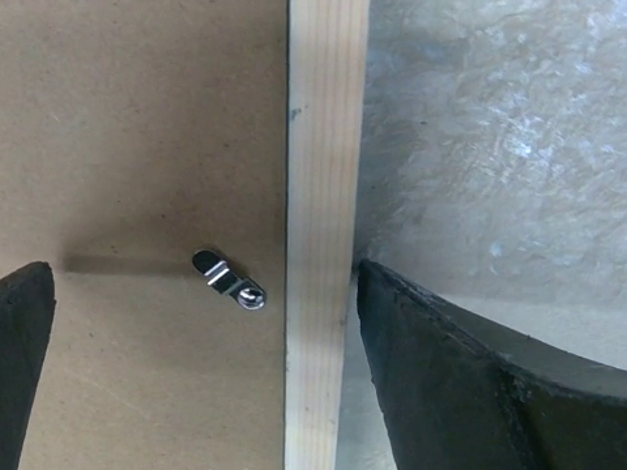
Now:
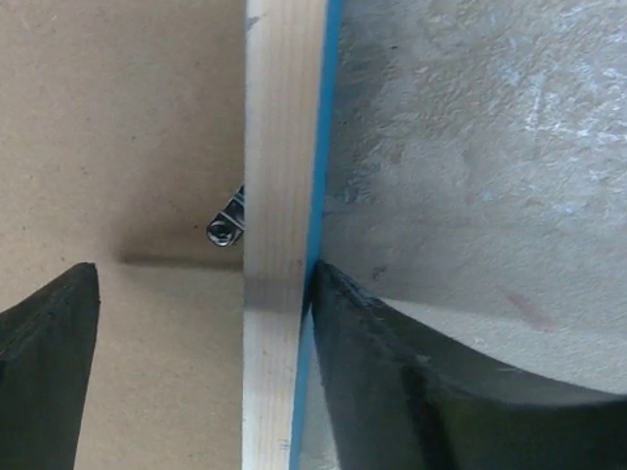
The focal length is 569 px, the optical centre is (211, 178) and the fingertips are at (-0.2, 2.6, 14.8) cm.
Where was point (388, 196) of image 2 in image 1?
[408, 252]
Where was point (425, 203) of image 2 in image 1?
[440, 258]
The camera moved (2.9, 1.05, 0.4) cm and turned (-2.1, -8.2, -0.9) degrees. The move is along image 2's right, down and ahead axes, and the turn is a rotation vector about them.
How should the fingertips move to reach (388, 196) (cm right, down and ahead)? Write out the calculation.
In image 1: (408, 252)
Lens distortion: small
Without the rotation = (408, 252) rotated by (2.1, 8.2, 0.9) degrees = (502, 239)
Disparity in x = 502 − 388 = 114 px
Pixels from centre = 502 − 211 = 291 px
Depth = (focal length × move right − pixels from centre × move ahead) ÷ disparity = (569 × 2.9 − 291 × 0.4) ÷ 114 = (1650.1 − 116.4) ÷ 114 = 1533.7 ÷ 114 = 13.5 cm
Right of the camera = (x − centre x) × depth ÷ focal length = (388 − 211) × 13.5 ÷ 569 = 4.2 cm
Down from the camera = (y − centre y) × depth ÷ focal length = (196 − 178) × 13.5 ÷ 569 = 0.4 cm
From the fingertips = (right, down, depth) − fingertips = (4.2, 0.4, 13.5) − (-0.2, 2.6, 14.8) = (4.4, -2.2, -1.3) cm
Between the fingers? no
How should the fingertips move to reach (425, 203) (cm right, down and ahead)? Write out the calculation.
In image 1: (440, 258)
Lens distortion: small
Without the rotation = (440, 258) rotated by (2.1, 8.2, 0.9) degrees = (538, 246)
Disparity in x = 538 − 425 = 113 px
Pixels from centre = 538 − 211 = 327 px
Depth = (focal length × move right − pixels from centre × move ahead) ÷ disparity = (569 × 2.9 − 327 × 0.4) ÷ 113 = (1650.1 − 130.8) ÷ 113 = 1519.3 ÷ 113 = 13.4 cm
Right of the camera = (x − centre x) × depth ÷ focal length = (425 − 211) × 13.4 ÷ 569 = 5.0 cm
Down from the camera = (y − centre y) × depth ÷ focal length = (203 − 178) × 13.4 ÷ 569 = 0.6 cm
From the fingertips = (right, down, depth) − fingertips = (5.0, 0.6, 13.4) − (-0.2, 2.6, 14.8) = (5.2, -2.0, -1.4) cm
Between the fingers? no
